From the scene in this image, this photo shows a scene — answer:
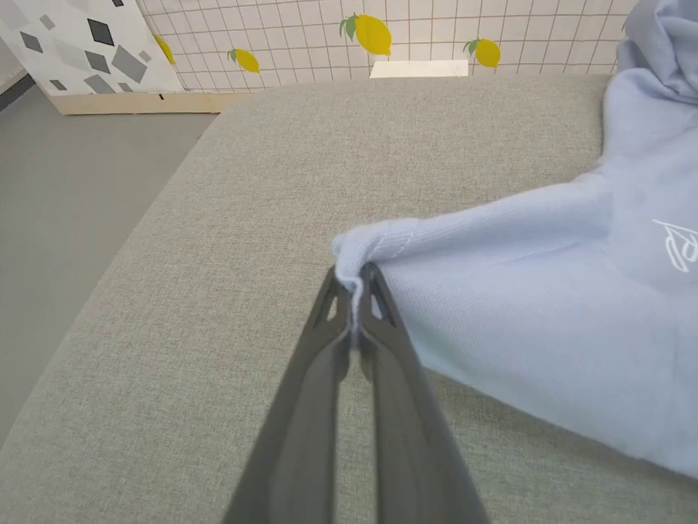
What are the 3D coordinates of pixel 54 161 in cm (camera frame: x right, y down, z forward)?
(-91.6, -31.3, 104.4)

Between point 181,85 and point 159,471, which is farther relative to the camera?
point 181,85

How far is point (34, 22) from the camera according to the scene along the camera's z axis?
890mm

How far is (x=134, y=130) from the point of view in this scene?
1073mm

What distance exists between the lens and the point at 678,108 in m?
0.27

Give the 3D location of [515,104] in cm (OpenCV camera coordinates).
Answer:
(14.9, -14.1, 31.1)

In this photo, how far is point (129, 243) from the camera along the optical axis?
300 millimetres

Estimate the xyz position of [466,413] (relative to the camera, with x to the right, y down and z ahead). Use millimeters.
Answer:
(57, 73, 176)

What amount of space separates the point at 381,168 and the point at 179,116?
3.433 ft

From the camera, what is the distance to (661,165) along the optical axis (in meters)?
0.23

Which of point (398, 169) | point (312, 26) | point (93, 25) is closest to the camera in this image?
point (398, 169)

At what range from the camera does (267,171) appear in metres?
0.31

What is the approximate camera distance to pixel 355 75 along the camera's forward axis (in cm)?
86.1

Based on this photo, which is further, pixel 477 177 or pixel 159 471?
pixel 477 177

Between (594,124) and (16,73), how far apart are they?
77.56 inches

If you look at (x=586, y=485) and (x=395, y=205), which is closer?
(x=586, y=485)

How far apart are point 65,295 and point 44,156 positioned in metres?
0.64

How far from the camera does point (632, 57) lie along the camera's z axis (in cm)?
30.3

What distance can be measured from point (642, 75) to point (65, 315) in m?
0.96

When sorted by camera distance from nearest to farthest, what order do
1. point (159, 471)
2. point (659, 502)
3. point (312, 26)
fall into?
point (659, 502) < point (159, 471) < point (312, 26)

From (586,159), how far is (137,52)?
3.670ft

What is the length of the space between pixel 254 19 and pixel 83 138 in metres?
0.72

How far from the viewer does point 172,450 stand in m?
0.19
